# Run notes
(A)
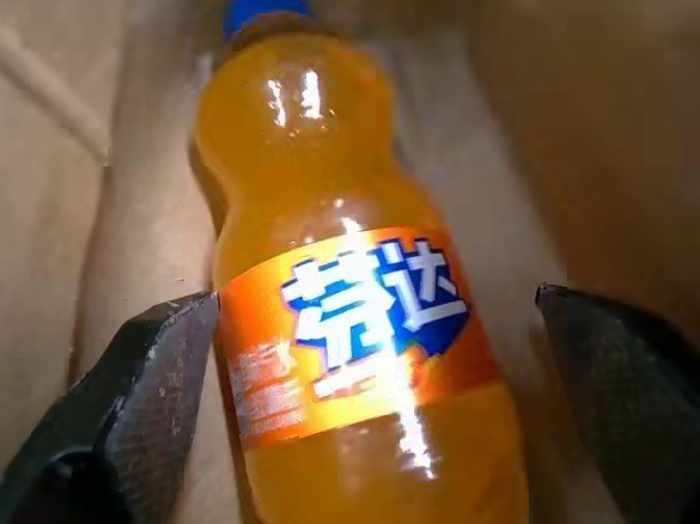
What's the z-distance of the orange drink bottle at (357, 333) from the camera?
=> I'd say 9 cm.
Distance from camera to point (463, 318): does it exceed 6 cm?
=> yes
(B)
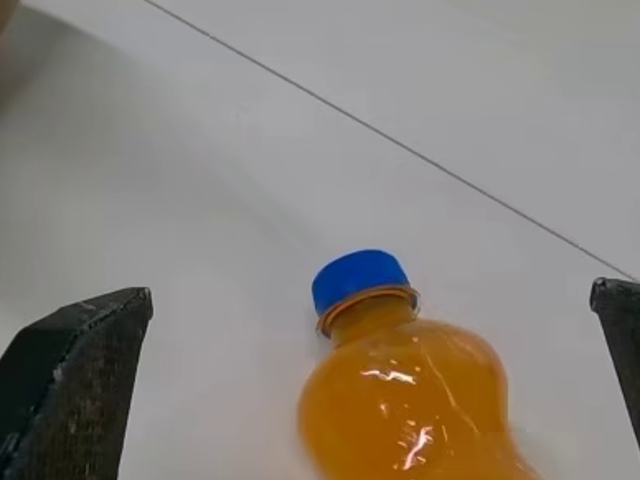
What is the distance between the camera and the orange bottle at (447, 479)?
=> 15 cm from the camera.
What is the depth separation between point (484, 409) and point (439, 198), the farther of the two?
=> It's 11 cm deeper.
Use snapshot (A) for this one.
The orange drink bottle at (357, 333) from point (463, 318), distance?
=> approx 2 cm
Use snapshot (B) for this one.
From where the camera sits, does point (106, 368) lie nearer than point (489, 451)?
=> yes
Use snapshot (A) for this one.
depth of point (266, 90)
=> 11 cm.
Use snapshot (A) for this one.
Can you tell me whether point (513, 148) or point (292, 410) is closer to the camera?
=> Point (292, 410), by the look of it.
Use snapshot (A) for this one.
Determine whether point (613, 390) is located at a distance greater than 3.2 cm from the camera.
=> yes
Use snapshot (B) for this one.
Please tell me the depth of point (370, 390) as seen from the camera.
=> It's about 16 cm away.
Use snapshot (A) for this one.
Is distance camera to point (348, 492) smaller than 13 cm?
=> yes
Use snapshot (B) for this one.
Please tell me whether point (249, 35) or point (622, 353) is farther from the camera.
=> Point (249, 35) is more distant.
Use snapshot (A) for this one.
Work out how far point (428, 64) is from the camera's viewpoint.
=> 16 cm, roughly.
